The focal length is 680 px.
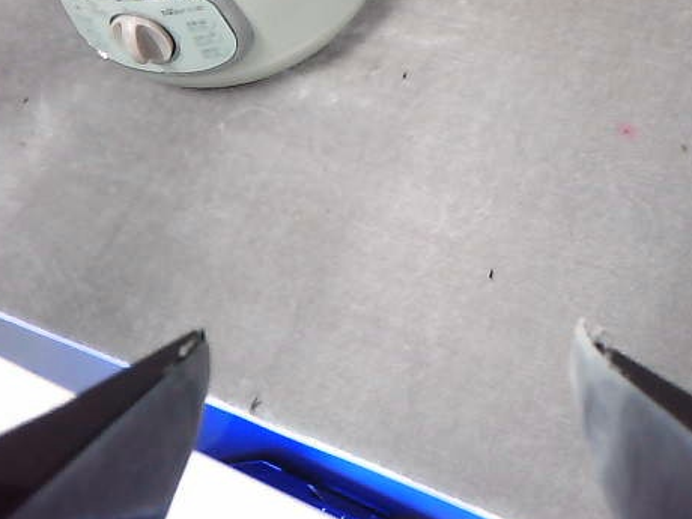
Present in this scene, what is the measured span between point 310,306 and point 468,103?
17.6 centimetres

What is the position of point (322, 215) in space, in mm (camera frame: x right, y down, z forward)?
(-15, -29, 451)

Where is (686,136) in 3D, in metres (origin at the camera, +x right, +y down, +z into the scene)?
(0.216, -0.078, 0.413)

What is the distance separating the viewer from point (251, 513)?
397 millimetres

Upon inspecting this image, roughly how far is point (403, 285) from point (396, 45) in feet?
0.609

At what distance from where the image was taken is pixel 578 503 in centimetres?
35.6

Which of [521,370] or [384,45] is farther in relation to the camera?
[384,45]

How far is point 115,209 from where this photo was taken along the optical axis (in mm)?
489

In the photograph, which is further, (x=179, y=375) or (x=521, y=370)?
(x=521, y=370)

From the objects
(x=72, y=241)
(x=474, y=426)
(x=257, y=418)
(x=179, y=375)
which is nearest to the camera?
(x=179, y=375)

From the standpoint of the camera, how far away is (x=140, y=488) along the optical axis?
10.5cm

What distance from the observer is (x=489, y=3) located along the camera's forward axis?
1.586ft

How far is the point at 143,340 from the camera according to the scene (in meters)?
0.447

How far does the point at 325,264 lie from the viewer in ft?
1.438

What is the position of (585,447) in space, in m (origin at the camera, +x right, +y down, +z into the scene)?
(0.129, 0.101, 0.364)

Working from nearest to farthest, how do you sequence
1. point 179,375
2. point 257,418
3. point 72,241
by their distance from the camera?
1. point 179,375
2. point 257,418
3. point 72,241

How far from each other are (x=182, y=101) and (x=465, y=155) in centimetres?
21.8

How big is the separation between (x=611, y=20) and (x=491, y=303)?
22.4 cm

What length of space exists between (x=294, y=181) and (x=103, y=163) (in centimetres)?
14.6

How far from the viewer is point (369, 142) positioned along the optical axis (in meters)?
0.464

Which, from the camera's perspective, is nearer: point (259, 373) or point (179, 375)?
point (179, 375)

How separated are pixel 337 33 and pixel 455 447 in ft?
1.011

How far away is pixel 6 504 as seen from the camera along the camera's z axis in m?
0.075
